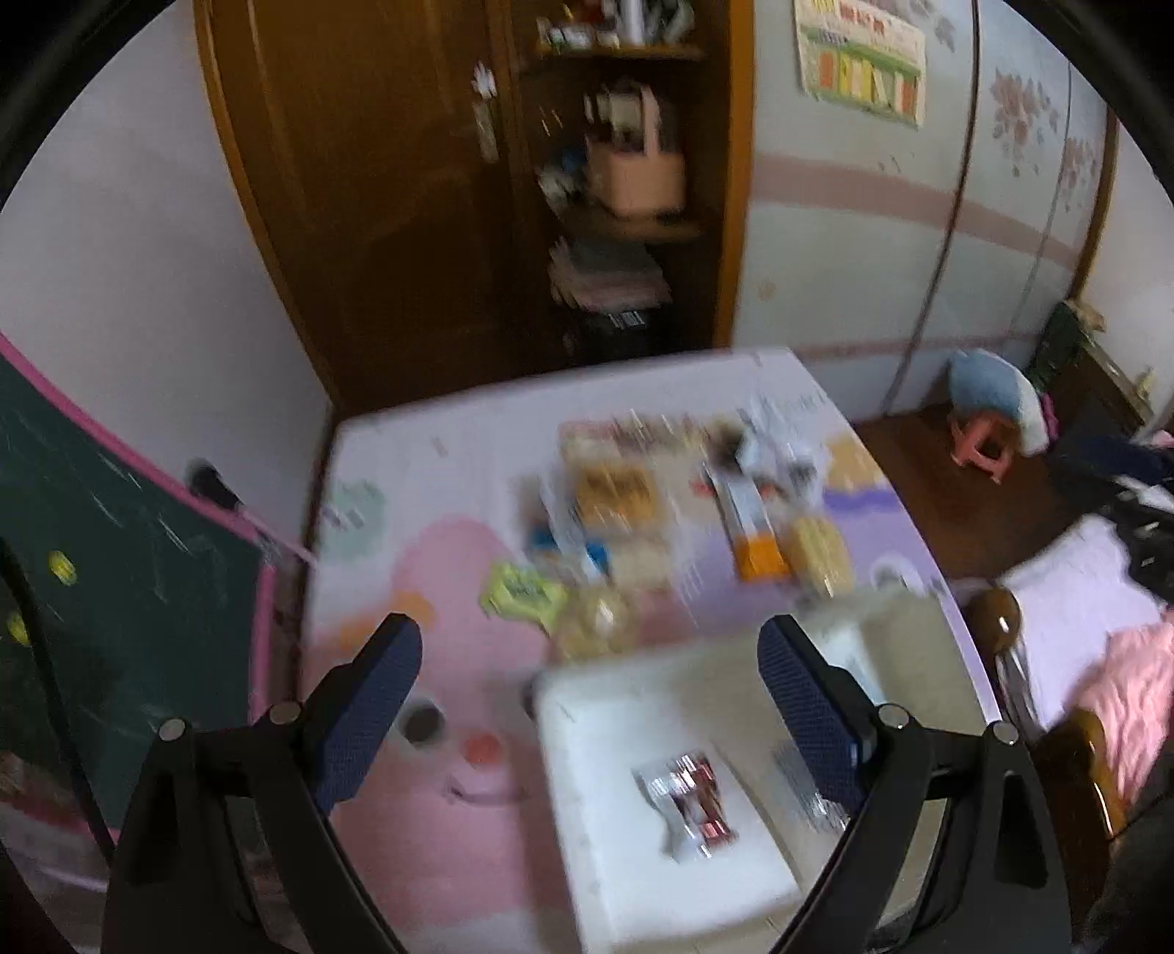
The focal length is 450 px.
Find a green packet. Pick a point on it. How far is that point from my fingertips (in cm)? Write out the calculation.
Where the fingertips would meet: pixel (583, 615), depth ~ 13.1 cm
Green packet: pixel (523, 593), depth ~ 39.0 cm
Forward = object depth - fingertip depth = 39.0 - 13.1 = 25.9 cm
Right of the fingertips ~ -5.3 cm
Down from the fingertips ~ 4.9 cm
Total distance = sqrt(forward**2 + right**2 + down**2) = sqrt(25.9**2 + (-5.3)**2 + 4.9**2) = 26.9 cm
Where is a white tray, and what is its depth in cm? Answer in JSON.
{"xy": [624, 867], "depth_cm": 25.4}
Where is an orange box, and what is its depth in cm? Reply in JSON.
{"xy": [756, 544], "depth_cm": 39.5}
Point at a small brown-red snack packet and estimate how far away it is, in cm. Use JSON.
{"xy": [690, 804], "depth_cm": 27.3}
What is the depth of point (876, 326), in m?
1.063
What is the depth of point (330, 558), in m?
0.443
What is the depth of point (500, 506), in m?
0.468
